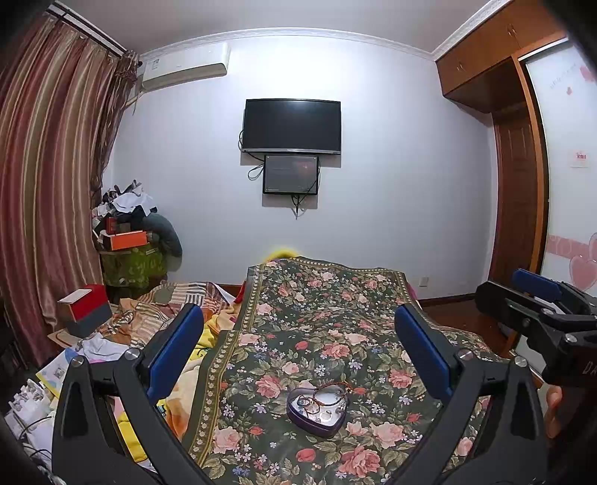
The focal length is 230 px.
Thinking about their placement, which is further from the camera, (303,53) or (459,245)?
(459,245)

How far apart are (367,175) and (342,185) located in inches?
8.66

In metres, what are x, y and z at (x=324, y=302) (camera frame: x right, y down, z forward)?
(0.093, 0.232, 0.845)

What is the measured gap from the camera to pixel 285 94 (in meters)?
1.550

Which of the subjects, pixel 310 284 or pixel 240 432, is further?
pixel 310 284

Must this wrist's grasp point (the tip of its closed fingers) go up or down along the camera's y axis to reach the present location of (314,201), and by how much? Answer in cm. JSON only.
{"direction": "up", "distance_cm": 33.1}

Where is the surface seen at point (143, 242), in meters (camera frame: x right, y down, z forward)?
(-1.070, 0.014, 1.318)

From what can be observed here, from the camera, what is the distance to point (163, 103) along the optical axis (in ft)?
4.959

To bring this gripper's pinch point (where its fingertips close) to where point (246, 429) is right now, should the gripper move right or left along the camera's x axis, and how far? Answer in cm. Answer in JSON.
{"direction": "left", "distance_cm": 8.2}

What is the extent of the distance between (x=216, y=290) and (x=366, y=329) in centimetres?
82.4

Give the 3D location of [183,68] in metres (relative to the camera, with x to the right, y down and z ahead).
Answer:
(-0.982, -1.450, 1.339)

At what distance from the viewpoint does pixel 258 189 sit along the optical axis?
66.17 inches

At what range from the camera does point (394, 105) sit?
5.187ft

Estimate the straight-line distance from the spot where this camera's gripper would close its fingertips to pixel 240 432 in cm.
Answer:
31.0

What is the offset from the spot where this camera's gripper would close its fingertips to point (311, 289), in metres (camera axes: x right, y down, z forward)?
(0.052, 0.167, 0.811)

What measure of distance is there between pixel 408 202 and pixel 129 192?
2250mm

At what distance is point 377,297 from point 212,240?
4.365ft

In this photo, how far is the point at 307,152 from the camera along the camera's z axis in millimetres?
1579

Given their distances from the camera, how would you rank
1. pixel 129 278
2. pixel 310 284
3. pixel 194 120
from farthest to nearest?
pixel 194 120 > pixel 129 278 > pixel 310 284

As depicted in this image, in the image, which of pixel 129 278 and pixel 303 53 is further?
pixel 303 53

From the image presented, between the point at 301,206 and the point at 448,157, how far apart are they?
4.662ft

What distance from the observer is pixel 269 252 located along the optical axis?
5.808 feet

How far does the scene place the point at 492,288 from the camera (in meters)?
0.088

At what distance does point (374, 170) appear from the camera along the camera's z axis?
1674 millimetres

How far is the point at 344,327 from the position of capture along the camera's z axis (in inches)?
23.73

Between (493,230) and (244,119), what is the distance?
254.8cm

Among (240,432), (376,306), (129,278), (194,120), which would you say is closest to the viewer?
(240,432)
